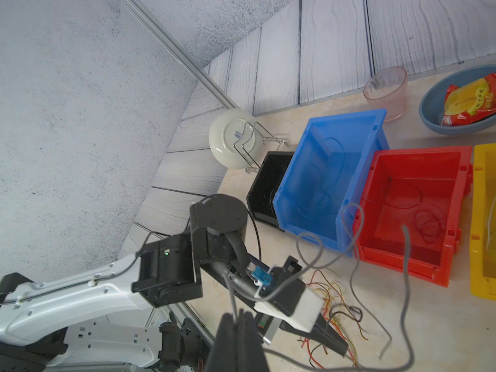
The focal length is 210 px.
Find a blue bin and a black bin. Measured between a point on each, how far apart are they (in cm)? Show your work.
Blue bin: at (347, 118), depth ≈ 40.6 cm
Black bin: at (266, 187), depth ≈ 57.7 cm
Offset across the image ≈ 17.9 cm
Depth offset = 57.7 − 40.6 = 17.1 cm
Distance = √(offset across the image² + depth offset²) = √(17.9² + 17.1²) = 24.8 cm
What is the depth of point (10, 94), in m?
0.49
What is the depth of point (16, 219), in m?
0.52
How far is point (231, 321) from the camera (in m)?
0.09
